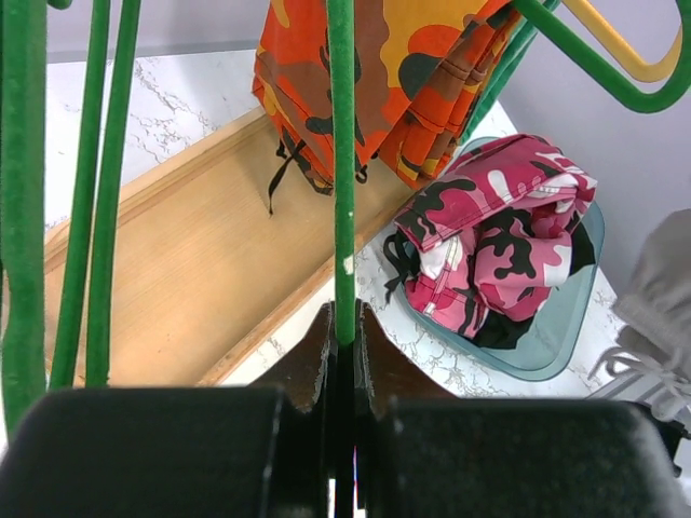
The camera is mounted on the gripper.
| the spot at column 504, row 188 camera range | 47.7 cm |
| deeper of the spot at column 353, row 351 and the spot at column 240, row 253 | The spot at column 240, row 253 |
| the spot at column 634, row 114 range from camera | 67.6 cm |
